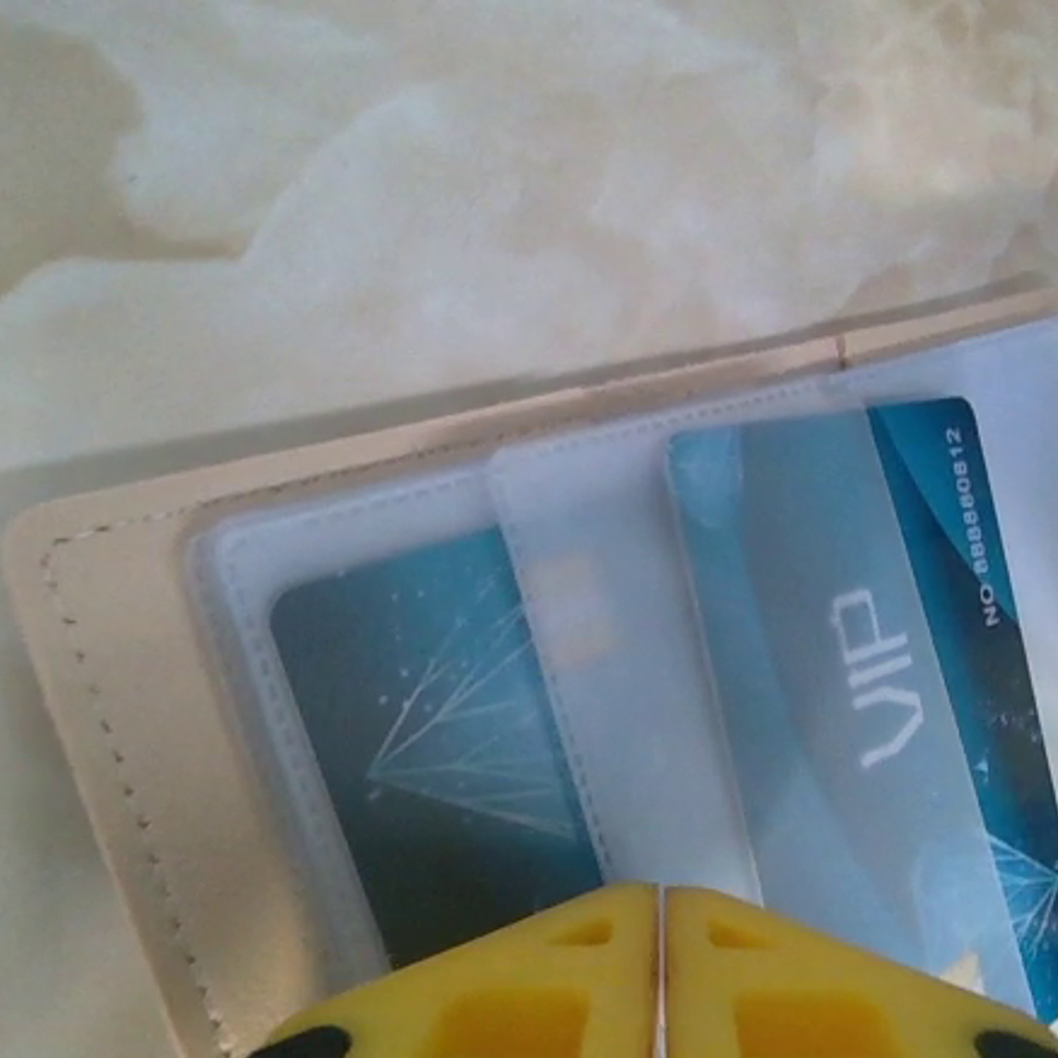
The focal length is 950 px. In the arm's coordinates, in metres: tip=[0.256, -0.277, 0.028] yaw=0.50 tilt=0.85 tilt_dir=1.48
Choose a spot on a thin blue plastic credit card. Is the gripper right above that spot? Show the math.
Thin blue plastic credit card: at (747, 481)
Where the gripper would land: (591, 918)
Offset right in the image ≈ 0.013 m
Offset up in the image ≈ 0.050 m
Image right, in the arm's axes = (cos(yaw), sin(yaw)) = (cos(0.50), sin(0.50)) = (0.878, 0.479)
Image up, in the arm's axes = (-sin(yaw), cos(yaw)) = (-0.479, 0.878)
Move = offset right · image right + offset up · image up = 0.013 · (0.878, 0.479) + 0.050 · (-0.479, 0.878) = (-0.013, 0.050) m
Goal = tip + move = (0.256, -0.277) + (-0.013, 0.050) = (0.243, -0.227) m
Distance to move = √((-0.013)² + 0.050²) = 0.052 m
Lined up (within 0.02 m)? 0.052 ≥ 0.02, so no
